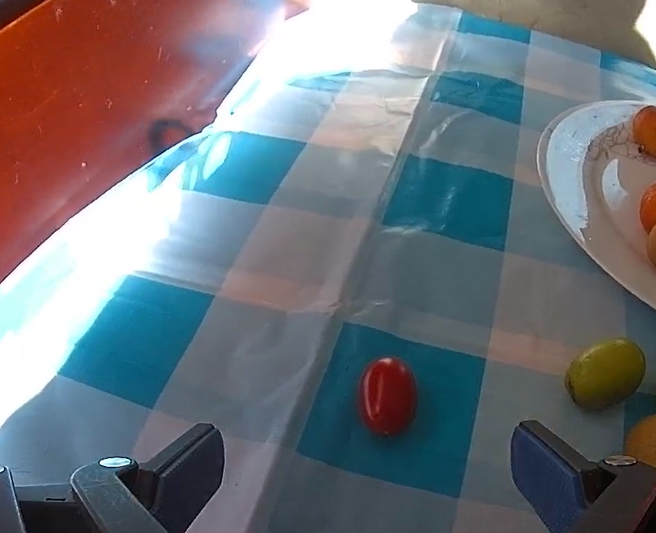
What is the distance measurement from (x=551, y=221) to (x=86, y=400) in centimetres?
21.6

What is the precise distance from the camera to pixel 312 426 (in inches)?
7.52

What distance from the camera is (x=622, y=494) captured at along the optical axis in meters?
0.081

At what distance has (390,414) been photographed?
0.183m

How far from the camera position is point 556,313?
22.2 cm

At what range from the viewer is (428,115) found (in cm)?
32.1

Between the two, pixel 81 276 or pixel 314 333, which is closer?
pixel 314 333

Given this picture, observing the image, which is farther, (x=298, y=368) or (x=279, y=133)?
(x=279, y=133)

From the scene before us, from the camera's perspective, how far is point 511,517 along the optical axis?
16.7cm

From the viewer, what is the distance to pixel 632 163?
0.291 meters

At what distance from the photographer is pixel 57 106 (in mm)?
212

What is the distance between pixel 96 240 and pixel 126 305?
0.141ft

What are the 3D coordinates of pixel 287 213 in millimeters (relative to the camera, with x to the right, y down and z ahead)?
(-19, -24, 265)

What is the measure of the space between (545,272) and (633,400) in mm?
69

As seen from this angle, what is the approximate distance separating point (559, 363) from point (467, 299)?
45 mm

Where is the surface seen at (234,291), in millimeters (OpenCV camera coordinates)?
(-38, 10, 233)

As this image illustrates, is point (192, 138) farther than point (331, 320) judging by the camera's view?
Yes

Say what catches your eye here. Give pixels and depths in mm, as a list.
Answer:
- white plate [594,190]: 267 mm
- small red tomato [387,394]: 185 mm
- blue checked cloth [446,206]: 266 mm
